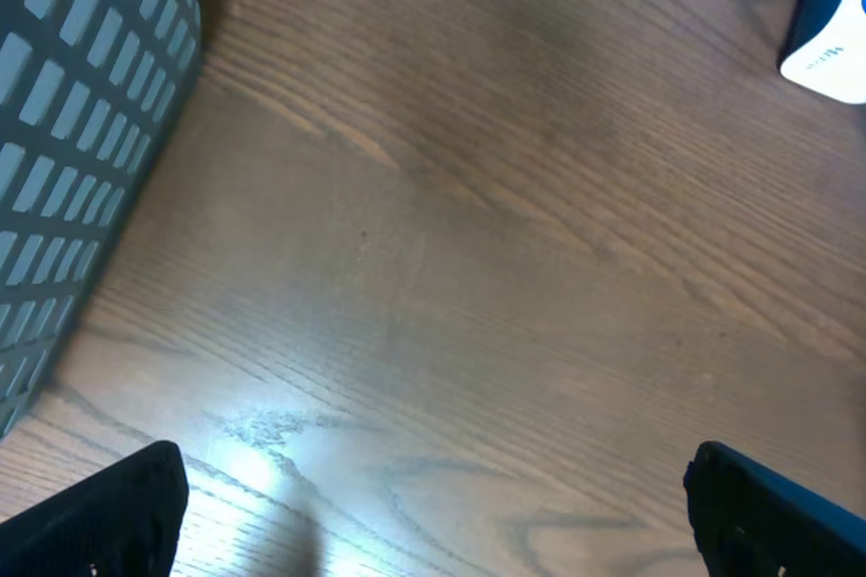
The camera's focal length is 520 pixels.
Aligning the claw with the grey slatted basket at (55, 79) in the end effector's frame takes 15.6 cm to the left and 5.7 cm up.
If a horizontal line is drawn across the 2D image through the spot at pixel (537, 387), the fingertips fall below it.
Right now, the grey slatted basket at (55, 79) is 23.0 cm from the gripper tips.
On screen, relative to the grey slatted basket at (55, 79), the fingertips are lower.
